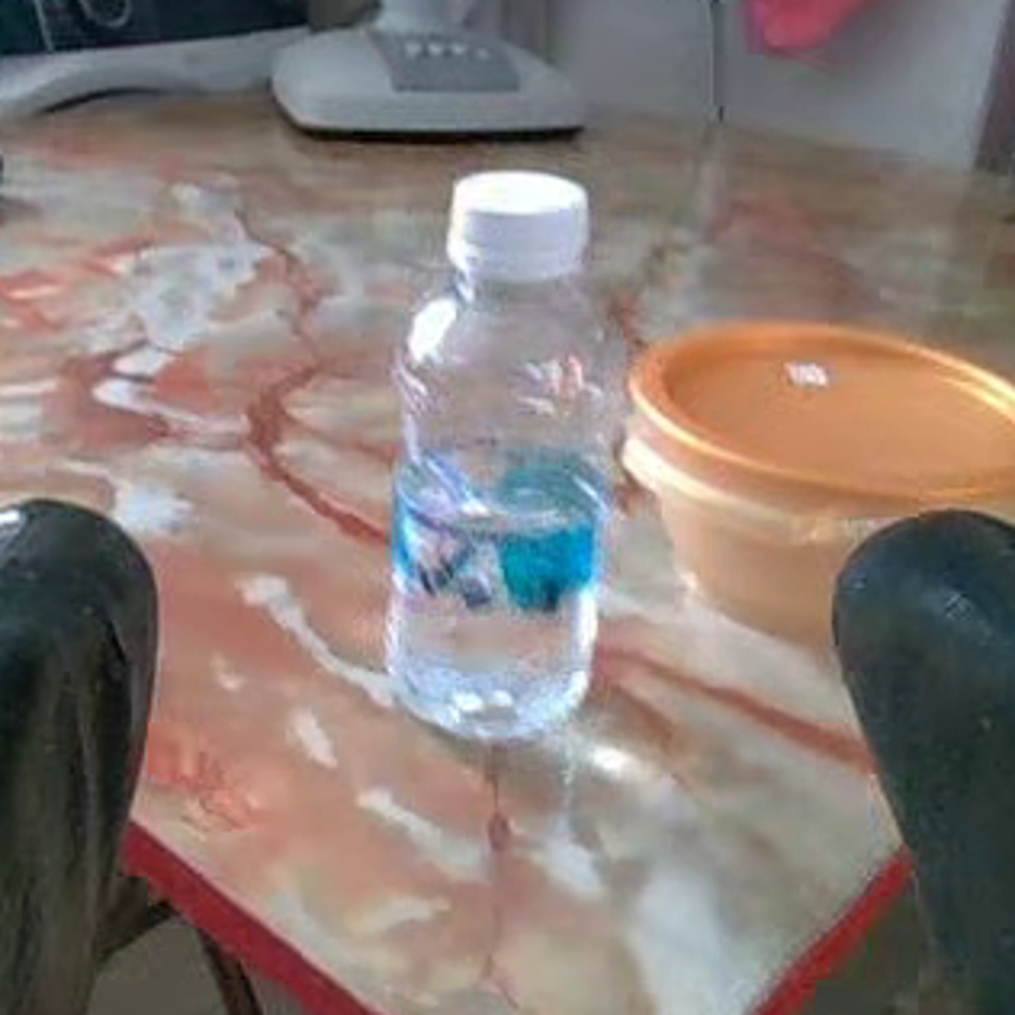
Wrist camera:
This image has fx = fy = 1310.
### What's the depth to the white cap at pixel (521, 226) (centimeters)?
28.5 cm

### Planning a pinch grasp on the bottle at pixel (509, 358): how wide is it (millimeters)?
50 mm

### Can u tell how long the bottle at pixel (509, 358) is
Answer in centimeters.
14.0 cm

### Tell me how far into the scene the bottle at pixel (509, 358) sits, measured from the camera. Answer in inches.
11.6 in

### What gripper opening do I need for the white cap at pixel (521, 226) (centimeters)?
3.0 cm

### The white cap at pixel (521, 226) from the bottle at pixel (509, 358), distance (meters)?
0.029 m

